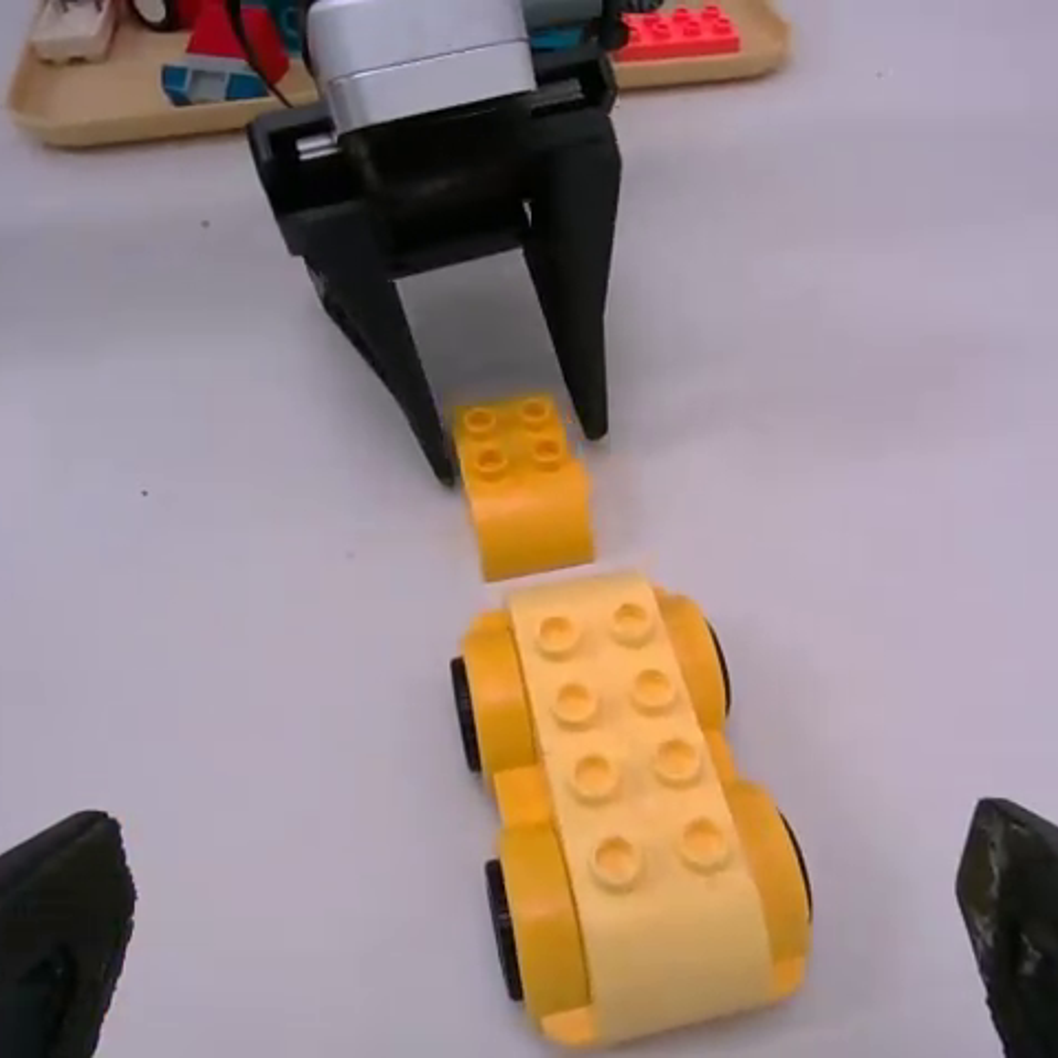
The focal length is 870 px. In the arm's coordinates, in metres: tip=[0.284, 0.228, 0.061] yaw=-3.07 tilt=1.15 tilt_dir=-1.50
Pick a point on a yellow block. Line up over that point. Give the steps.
Yellow block: pixel (675, 942)
Spot straight below the gripper: (537, 1005)
Offset right in the picture ≈ 0.024 m
Offset up in the picture ≈ 0.008 m
Picture right, in the arm's axes = (cos(yaw), sin(yaw)) = (cos(-3.07), sin(-3.07)) = (-0.997, -0.072)
Picture up, in the arm's axes = (-sin(yaw), cos(yaw)) = (0.072, -0.997)
Move = offset right · picture right + offset up · picture up = 0.024 · (-0.997, -0.072) + 0.008 · (0.072, -0.997) = (-0.023, -0.010) m
New position = tip + move = (0.284, 0.228) + (-0.023, -0.010) = (0.261, 0.218) m
Length of the move = √((-0.023)² + (-0.010)²) = 0.025 m
Lined up before moving (within 0.02 m)? 0.025 ≥ 0.02, so no
